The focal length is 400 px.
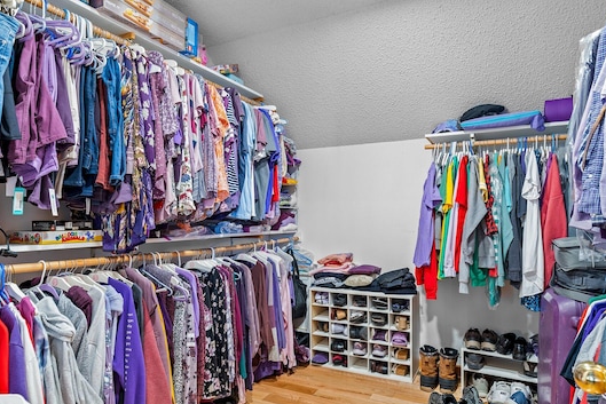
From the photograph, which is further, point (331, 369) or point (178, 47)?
point (331, 369)

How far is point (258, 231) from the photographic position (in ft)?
10.2

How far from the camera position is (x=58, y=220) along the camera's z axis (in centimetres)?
196

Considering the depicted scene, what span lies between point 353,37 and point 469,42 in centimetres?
74

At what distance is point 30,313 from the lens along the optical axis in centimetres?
142

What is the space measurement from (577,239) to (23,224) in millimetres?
2636

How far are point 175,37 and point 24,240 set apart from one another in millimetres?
1419

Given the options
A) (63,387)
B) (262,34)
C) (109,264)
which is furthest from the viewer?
(262,34)

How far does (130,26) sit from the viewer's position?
2103 mm

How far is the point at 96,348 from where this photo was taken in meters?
1.59

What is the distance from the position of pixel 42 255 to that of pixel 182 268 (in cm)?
72

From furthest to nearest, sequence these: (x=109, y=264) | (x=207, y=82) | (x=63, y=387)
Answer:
1. (x=207, y=82)
2. (x=109, y=264)
3. (x=63, y=387)

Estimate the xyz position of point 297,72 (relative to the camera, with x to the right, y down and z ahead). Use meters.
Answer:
(-0.05, -0.99, 3.09)

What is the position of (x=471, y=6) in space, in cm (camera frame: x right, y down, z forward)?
(100, -116, 244)

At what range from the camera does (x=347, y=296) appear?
3.06 metres

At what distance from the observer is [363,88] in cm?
303

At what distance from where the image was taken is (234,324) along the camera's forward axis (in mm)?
2414

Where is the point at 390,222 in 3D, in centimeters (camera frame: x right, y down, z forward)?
(72, 18, 333)

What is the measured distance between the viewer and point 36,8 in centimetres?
175

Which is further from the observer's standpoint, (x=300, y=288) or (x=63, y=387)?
(x=300, y=288)

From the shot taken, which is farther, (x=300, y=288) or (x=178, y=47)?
(x=300, y=288)

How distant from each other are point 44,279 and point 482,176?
8.60 feet

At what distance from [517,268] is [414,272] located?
2.66ft
